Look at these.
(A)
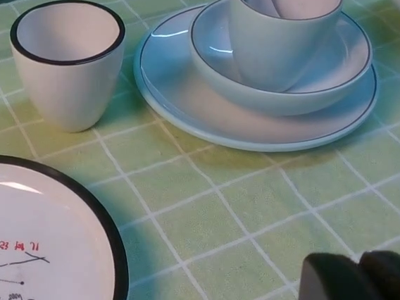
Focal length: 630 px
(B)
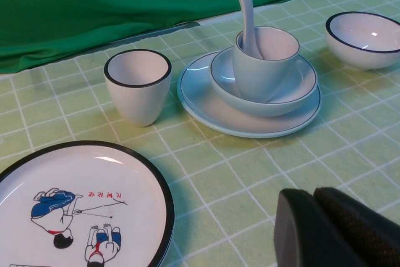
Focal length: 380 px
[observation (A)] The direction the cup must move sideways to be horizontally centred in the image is right.
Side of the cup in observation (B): left.
